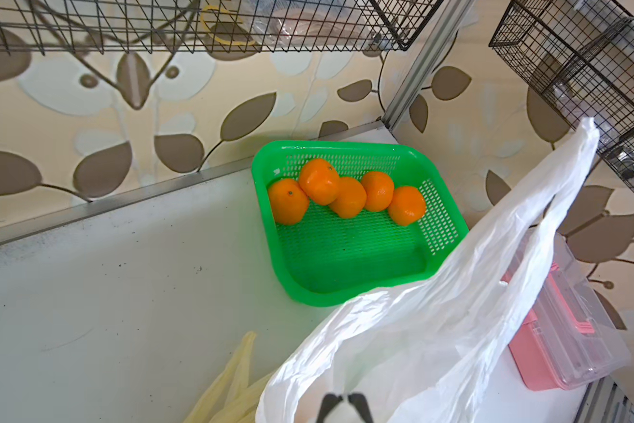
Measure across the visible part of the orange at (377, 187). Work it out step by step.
Actual size ≈ 7.0 cm
Edge pixels: (375, 172), (381, 210)
Apparent size = sqrt((381 - 375)^2 + (210 - 172)^2) = 38 px
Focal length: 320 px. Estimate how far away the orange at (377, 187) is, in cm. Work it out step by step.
Distance from the camera = focal length * actual size / apparent size = 320 * 7.0 / 38 = 58.9 cm
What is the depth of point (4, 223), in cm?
41.4
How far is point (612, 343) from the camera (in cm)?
56.2
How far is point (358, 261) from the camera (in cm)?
58.8
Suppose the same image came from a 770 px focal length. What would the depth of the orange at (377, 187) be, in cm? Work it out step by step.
Distance from the camera = focal length * actual size / apparent size = 770 * 7.0 / 38 = 141.8 cm
